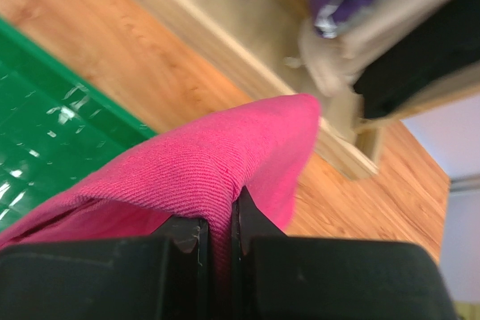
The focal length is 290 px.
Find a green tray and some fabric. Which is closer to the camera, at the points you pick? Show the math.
Green tray: pixel (35, 129), depth: about 28.9 cm
Fabric: pixel (468, 31), depth: about 24.8 cm
Comparison: 24.8 < 28.9
Answer: fabric
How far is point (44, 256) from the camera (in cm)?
3.3
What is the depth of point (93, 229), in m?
0.123
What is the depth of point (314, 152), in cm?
48.3
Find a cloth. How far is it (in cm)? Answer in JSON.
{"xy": [180, 176], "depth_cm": 10.2}
